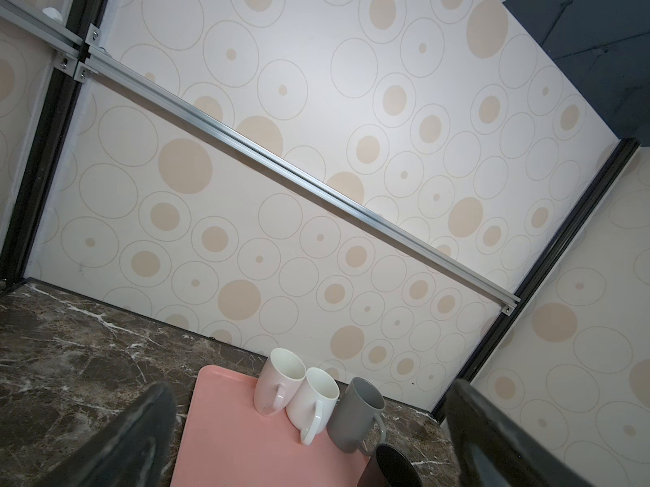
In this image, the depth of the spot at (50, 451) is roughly 311 mm.
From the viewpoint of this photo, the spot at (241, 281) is 661 mm away.
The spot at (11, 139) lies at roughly 413 mm from the camera.
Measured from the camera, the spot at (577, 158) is 798 mm away.
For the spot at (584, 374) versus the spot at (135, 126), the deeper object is the spot at (584, 374).
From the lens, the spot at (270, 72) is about 543 mm away.
